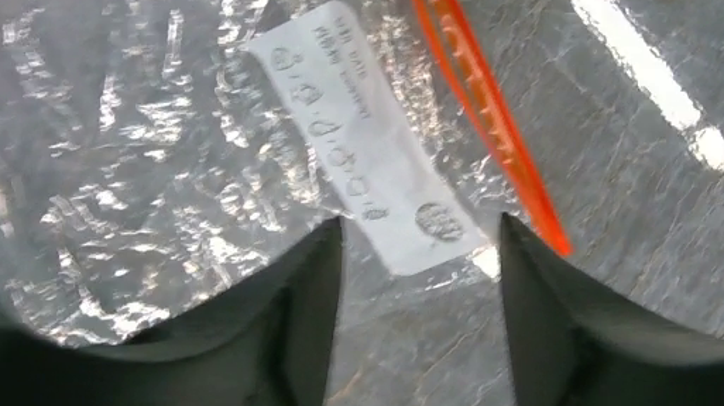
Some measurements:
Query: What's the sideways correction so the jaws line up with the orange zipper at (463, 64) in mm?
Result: It comes to 19mm to the right.
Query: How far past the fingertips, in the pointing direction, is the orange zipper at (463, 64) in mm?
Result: I'd say 118mm.
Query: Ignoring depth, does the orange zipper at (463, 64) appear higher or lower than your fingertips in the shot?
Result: In the shot, the orange zipper at (463, 64) appears higher than the fingertips.
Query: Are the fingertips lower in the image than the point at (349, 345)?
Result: No.
